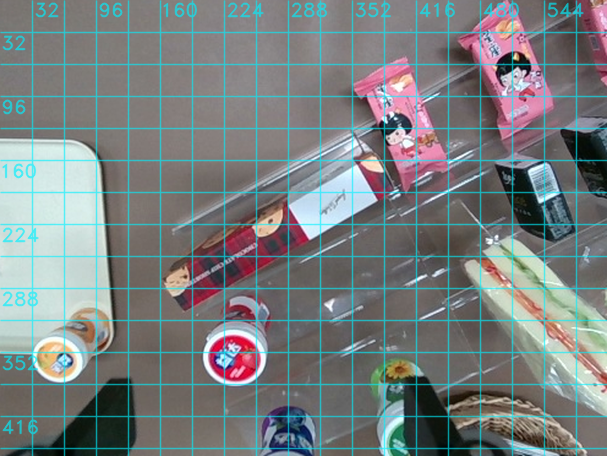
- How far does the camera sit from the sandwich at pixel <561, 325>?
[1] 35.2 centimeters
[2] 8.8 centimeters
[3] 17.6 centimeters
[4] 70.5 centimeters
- 1
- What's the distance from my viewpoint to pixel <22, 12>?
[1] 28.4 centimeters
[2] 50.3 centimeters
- 2
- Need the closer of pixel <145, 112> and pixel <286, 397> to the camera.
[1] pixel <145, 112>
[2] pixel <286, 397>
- 2
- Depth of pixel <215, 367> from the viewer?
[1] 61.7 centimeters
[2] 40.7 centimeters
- 2
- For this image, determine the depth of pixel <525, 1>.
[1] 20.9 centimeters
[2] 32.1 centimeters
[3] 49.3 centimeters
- 3
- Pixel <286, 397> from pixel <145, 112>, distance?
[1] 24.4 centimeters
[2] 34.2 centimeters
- 2
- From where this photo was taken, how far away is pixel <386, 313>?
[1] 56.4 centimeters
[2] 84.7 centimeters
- 1
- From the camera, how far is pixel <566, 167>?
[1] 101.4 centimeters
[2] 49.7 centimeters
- 2
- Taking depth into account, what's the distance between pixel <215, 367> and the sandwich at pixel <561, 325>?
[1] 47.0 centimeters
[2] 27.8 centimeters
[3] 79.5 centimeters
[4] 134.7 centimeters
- 2
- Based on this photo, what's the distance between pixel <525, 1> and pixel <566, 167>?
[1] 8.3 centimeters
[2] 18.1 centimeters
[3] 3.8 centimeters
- 2
